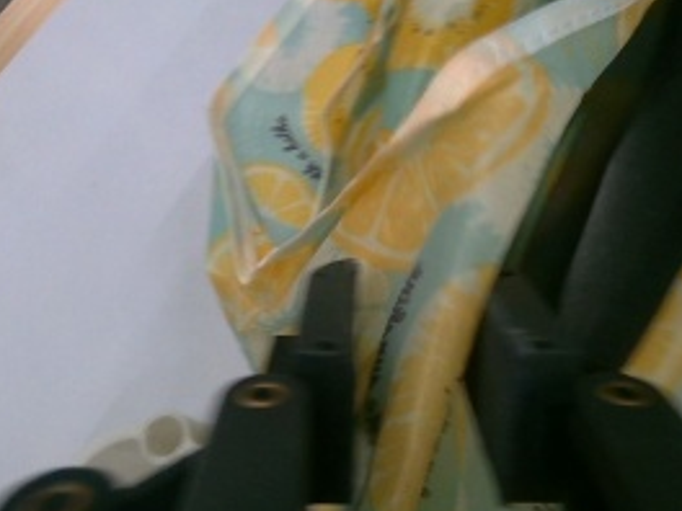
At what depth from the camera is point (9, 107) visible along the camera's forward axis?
1.043 feet

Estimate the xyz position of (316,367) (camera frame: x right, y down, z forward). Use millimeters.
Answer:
(-3, 16, 80)

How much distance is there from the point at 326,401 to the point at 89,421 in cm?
17.7

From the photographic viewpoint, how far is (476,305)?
0.093 meters

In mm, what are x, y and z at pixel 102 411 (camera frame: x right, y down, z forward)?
(-95, 62, 222)

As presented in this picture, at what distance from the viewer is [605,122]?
157 millimetres

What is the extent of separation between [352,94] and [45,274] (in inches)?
6.94

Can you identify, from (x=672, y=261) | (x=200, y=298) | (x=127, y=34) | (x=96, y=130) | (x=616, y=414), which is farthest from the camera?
(x=127, y=34)

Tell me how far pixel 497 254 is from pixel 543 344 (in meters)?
0.021

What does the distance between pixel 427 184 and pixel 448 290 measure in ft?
0.093

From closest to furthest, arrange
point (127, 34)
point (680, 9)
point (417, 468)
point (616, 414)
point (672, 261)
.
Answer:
point (616, 414) → point (417, 468) → point (672, 261) → point (680, 9) → point (127, 34)

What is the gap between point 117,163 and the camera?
0.277 meters

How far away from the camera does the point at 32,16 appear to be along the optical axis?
366mm

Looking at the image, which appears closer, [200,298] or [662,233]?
[662,233]

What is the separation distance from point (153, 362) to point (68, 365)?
41 millimetres

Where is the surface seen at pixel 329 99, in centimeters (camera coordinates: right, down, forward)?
(-0.3, -4.7, 16.9)

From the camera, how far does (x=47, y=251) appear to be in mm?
265

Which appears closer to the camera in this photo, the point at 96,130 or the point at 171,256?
the point at 171,256

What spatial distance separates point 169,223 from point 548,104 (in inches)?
7.43

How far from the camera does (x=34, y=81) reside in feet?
1.055

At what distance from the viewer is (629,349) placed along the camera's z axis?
0.408ft

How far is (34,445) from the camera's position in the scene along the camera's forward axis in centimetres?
22.4

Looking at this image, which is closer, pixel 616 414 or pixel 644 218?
pixel 616 414
